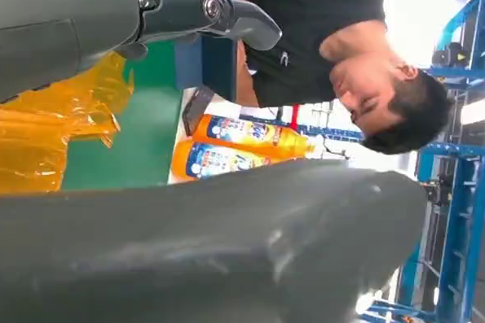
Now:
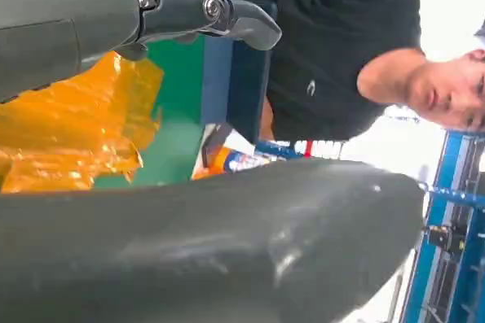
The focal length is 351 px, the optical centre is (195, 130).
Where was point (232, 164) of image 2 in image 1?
[215, 130]
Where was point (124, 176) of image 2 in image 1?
[101, 140]
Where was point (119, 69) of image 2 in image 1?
hidden
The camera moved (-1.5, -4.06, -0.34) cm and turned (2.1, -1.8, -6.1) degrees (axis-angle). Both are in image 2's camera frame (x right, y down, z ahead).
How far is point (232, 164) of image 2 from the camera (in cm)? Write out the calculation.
Same point in image 1: (215, 130)
Lens distortion: small
Corrected for the turn = (215, 130) rotated by (-2.1, 1.8, 6.1) degrees = (225, 146)
Shift in y = 146 - 164 = -18 px
Pixels from centre = 146 - 130 = 16 px
Depth = (focal length * move down - pixels from centre * move ahead) / shift = (351 * (-4.06) - 16 * (-0.34)) / (-18) = (-1425.06 - (-5.44)) / (-18) = -1419.62 / (-18) = 78.9 cm
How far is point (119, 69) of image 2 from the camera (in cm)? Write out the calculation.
Same point in image 1: hidden, so can't triangulate
Depth ≈ 39.2 cm
